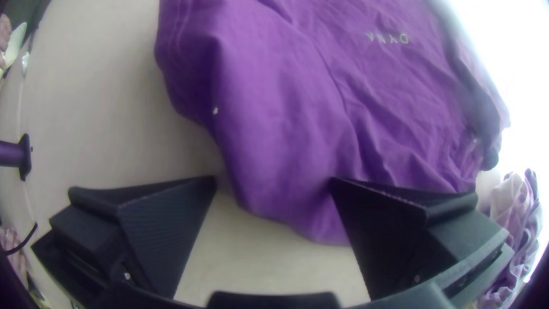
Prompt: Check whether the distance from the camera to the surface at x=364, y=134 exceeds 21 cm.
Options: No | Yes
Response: No

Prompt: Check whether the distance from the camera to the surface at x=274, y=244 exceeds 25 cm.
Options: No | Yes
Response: No

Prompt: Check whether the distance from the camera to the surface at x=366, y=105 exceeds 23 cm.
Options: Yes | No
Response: No

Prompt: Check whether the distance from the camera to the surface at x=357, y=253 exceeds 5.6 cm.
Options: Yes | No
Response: Yes

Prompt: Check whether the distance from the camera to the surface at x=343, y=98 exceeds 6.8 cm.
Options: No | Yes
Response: Yes

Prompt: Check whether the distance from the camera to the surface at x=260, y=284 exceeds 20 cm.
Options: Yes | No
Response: No

